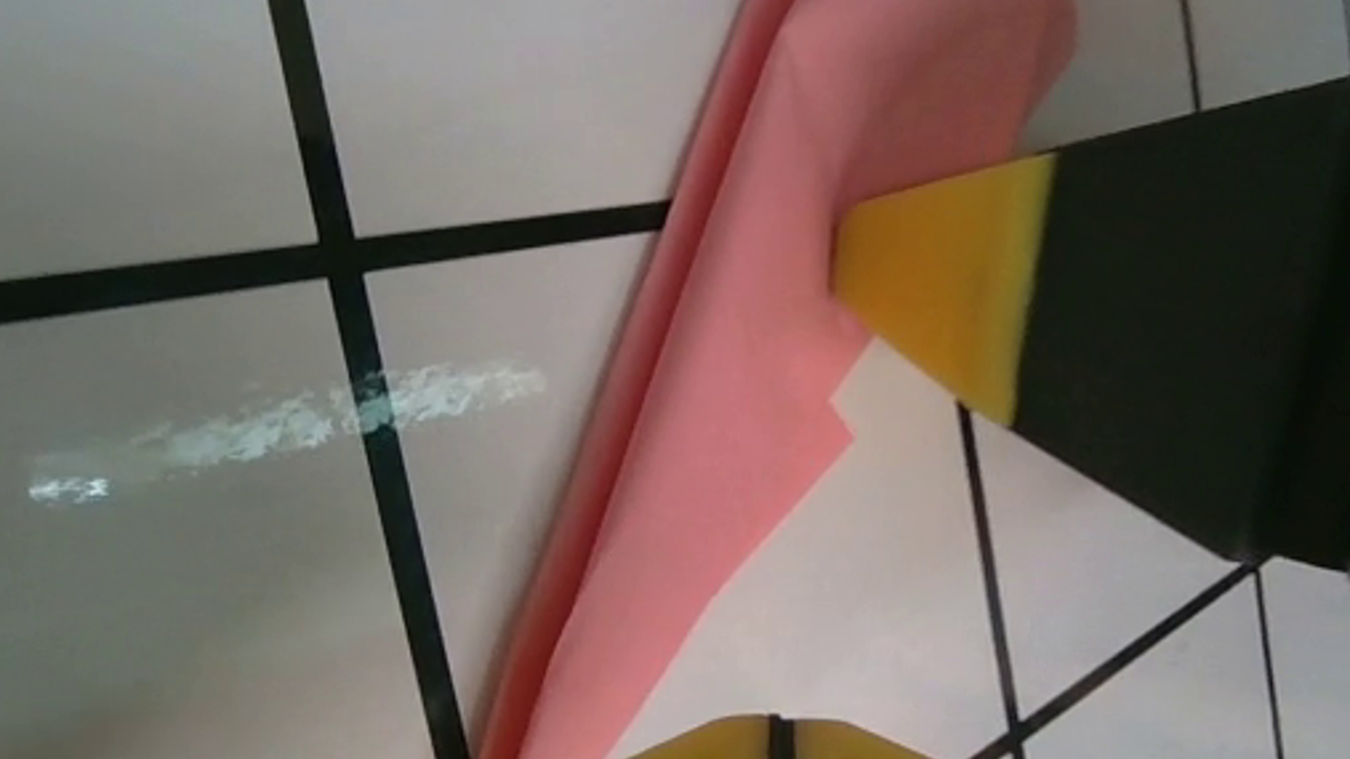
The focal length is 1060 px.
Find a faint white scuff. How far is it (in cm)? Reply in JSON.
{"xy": [419, 395], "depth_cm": 12.0}
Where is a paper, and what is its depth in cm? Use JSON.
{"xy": [906, 22], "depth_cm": 17.2}
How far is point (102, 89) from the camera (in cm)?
10.0
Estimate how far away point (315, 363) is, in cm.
11.2
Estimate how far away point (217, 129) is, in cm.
10.6
